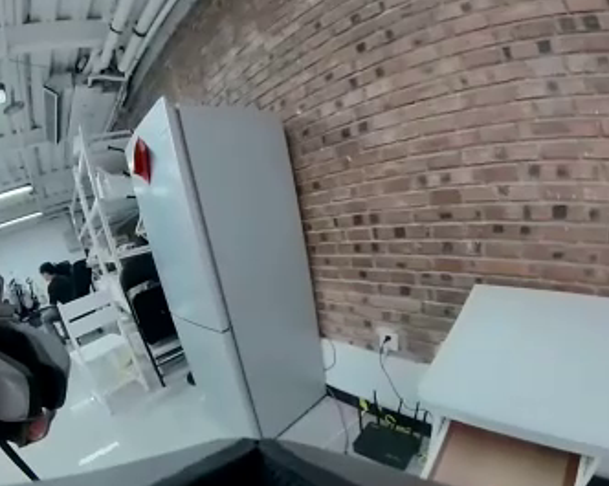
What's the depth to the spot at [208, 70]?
I'd say 1.631 metres.
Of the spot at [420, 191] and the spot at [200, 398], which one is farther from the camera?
The spot at [200, 398] is further.
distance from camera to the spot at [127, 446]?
1.134 metres, roughly.
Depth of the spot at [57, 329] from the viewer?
About 2.988 metres.
